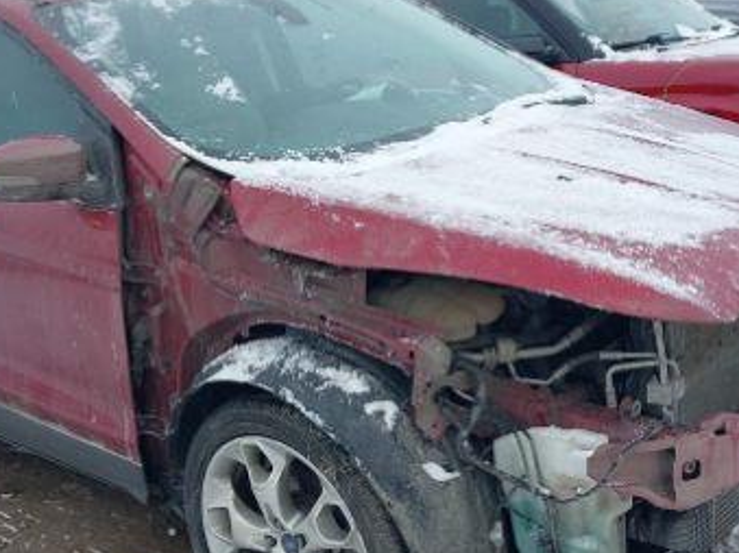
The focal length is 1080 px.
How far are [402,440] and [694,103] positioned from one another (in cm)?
364

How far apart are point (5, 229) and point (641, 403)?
1.91 meters

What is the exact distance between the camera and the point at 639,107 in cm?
359

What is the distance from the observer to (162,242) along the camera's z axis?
9.44 ft

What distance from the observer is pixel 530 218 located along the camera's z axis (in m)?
2.41

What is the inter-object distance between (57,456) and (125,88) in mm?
1211

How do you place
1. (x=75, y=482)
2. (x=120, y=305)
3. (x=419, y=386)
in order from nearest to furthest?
1. (x=419, y=386)
2. (x=120, y=305)
3. (x=75, y=482)

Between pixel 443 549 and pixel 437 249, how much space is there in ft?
2.18

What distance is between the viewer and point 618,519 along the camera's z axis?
2445 millimetres

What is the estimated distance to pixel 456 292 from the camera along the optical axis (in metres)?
2.60

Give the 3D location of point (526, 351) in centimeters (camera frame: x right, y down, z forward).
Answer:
(35, 17, 247)

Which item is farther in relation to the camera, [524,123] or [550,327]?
[524,123]

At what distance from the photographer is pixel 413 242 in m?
2.39

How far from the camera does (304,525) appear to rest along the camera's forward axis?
2658mm

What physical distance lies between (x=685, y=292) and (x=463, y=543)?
2.43 ft

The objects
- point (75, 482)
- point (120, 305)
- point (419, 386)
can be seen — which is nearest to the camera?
point (419, 386)

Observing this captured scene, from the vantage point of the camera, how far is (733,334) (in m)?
2.65

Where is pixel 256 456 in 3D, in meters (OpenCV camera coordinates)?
(-0.29, 0.46, 2.75)

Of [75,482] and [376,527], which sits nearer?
[376,527]

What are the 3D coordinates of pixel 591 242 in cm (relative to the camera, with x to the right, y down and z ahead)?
(46, -7, 230)

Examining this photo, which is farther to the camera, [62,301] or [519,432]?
[62,301]

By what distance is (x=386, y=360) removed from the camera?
98.2 inches

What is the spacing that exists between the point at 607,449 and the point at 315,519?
2.47 feet
